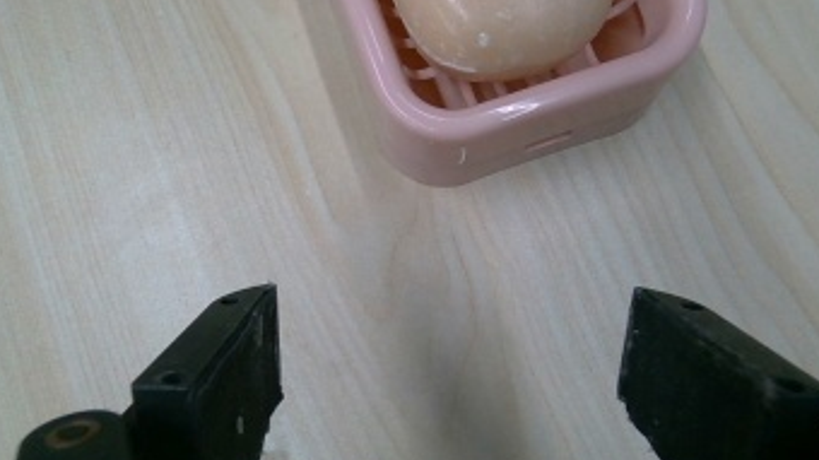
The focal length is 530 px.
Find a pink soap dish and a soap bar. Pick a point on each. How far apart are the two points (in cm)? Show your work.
Pink soap dish: at (461, 128), depth ≈ 12.5 cm
Soap bar: at (497, 34), depth ≈ 12.1 cm
Offset in the image plane ≈ 2.2 cm
Depth offset = 12.5 - 12.1 = 0.4 cm
Straight-line distance = sqrt(offset in the image plane^2 + depth offset^2) = sqrt(2.2^2 + 0.4^2) = 2.2 cm
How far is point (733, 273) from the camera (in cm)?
15.0
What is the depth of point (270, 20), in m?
0.167
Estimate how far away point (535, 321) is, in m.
0.151
